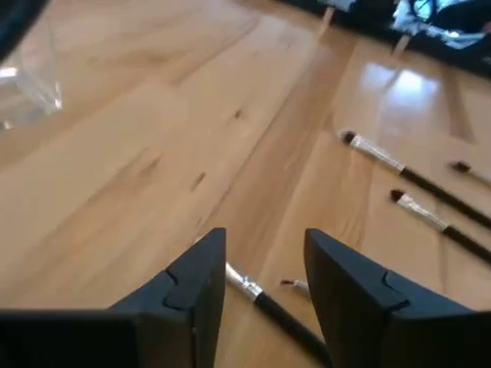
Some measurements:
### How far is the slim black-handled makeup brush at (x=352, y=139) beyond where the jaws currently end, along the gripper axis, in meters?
0.15 meters in the pointing direction.

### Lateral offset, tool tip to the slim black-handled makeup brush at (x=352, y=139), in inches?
Roughly 3 inches right.

